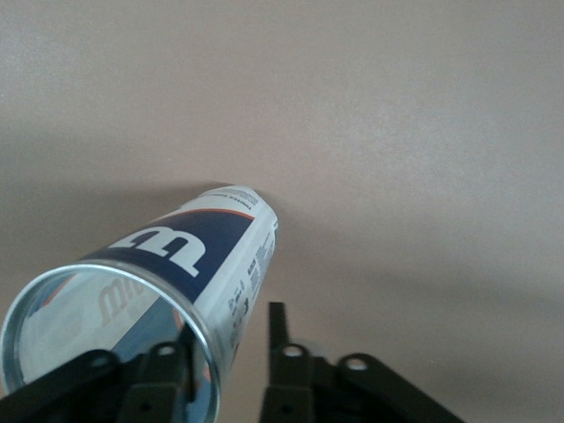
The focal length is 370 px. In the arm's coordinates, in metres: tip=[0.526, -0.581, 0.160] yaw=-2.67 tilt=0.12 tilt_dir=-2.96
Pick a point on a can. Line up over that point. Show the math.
Can: pixel (192, 269)
Spot straight below the gripper: (238, 337)
Error right in the picture ~ -0.017 m
Error up in the picture ~ 0.040 m
Picture right, in the arm's axes = (cos(yaw), sin(yaw)) = (cos(-2.67), sin(-2.67)) = (-0.891, -0.454)
Picture up, in the arm's axes = (-sin(yaw), cos(yaw)) = (0.454, -0.891)
Move = error right * picture right + error up * picture up = -0.017 * (-0.891, -0.454) + 0.040 * (0.454, -0.891) = (0.033, -0.028) m
New position = tip + move = (0.526, -0.581) + (0.033, -0.028) = (0.559, -0.609) m
Length of the move = sqrt(0.033**2 + (-0.028)**2) = 0.043 m
Lined up before the move (within 0.02 m)? 0.043 >= 0.02, so no
